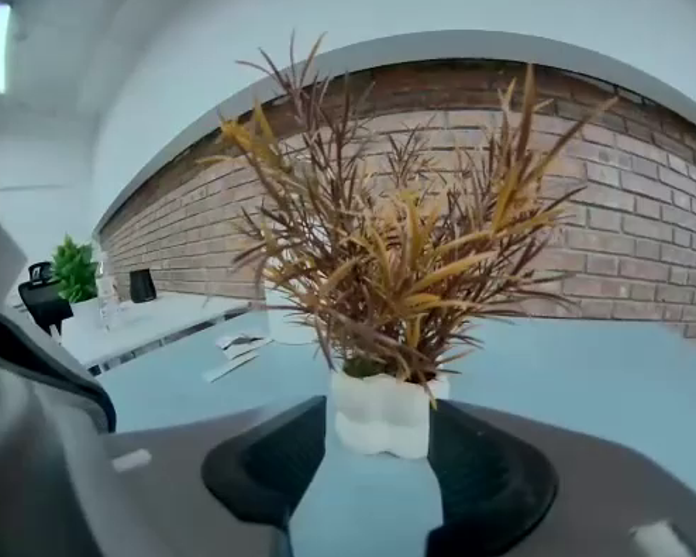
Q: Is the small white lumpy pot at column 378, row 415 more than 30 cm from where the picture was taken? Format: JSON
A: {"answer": false}
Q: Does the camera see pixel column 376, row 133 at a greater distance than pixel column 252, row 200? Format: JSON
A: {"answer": false}
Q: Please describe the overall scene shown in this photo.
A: The photo shows an indoor room, viewed through a wide-angle lens, with a bushy brown and yellow plant in a white pot near the dark jaws of a gripper. Behind it is a brick wall beneath a pale painted surface. To the left, a white table and a green plant are visible in the background.
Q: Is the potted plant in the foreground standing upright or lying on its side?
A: Standing upright.
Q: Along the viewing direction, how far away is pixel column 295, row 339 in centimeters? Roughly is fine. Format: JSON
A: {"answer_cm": 36}
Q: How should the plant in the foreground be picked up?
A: It should be gripped gently by its pot so that the thin leaves are not bent or broken.
